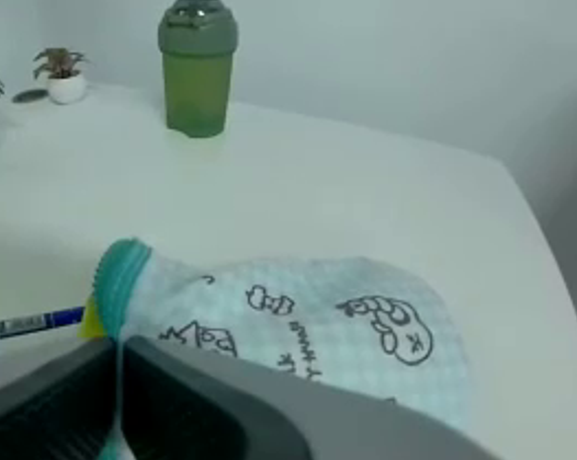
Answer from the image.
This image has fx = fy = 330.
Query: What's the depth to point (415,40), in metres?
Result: That's 0.460 metres.
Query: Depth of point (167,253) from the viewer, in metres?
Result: That's 0.236 metres.
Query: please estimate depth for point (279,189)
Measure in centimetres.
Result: Roughly 32.5 centimetres.
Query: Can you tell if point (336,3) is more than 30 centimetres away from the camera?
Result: yes
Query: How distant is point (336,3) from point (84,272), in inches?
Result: Close to 18.8 inches.
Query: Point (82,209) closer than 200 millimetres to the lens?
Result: no
